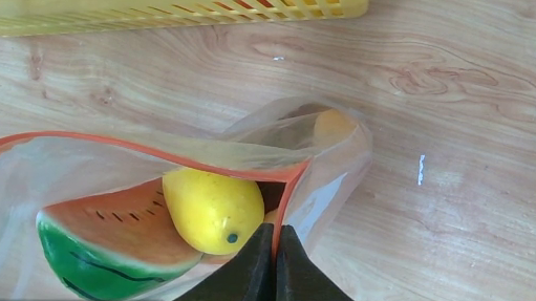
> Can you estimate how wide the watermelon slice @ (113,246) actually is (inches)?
My estimate is 3 in.
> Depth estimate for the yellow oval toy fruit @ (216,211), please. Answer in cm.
It's about 25 cm away.
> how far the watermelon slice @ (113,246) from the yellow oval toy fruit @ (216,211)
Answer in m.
Just about 0.06 m.
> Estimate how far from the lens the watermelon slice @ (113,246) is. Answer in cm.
Maybe 24 cm.
